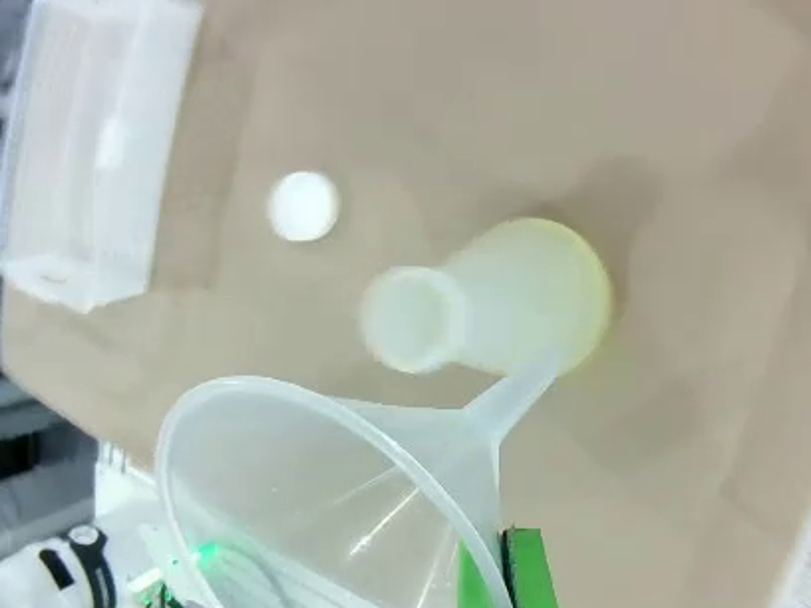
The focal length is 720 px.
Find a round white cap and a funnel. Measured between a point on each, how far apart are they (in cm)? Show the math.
Round white cap: pixel (303, 199), depth ≈ 52.7 cm
Funnel: pixel (321, 511), depth ≈ 17.7 cm
Offset across the image ≈ 20.0 cm
Depth offset = 52.7 - 17.7 = 35.0 cm
Distance = √(offset across the image² + depth offset²) = √(20.0² + 35.0²) = 40.3 cm
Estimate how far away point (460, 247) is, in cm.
48.7
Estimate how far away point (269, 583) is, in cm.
17.5
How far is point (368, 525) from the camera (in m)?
0.179
